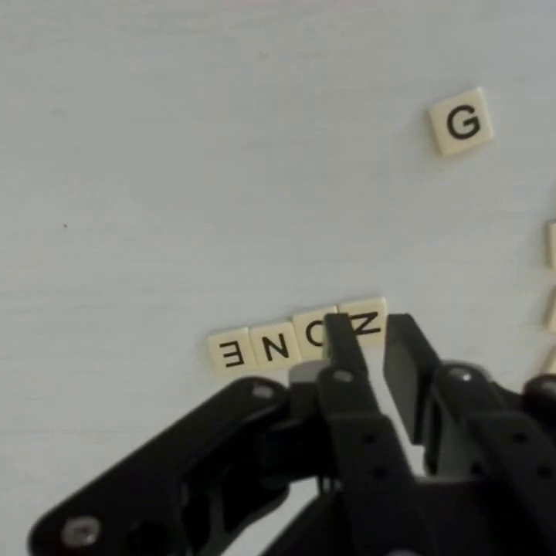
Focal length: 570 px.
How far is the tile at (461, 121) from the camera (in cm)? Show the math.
Physical size ≈ 1.9 cm
Edges: (434, 132), (487, 112)
Size in pixels = √((487 − 434)² + (132 − 112)²) = 57 px
Distance from the camera = focal length × physical size / size in pixels = 570 × 1.9 / 57 = 19.0 cm
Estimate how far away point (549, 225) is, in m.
0.21
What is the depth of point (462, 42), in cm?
19.5
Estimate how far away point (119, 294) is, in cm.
24.1
